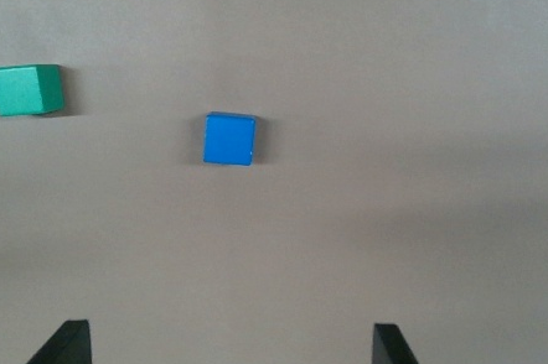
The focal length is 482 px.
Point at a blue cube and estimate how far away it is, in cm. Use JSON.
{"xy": [231, 136], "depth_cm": 49.1}
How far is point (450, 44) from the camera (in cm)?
52.3
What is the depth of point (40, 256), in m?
0.57
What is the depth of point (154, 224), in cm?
56.5
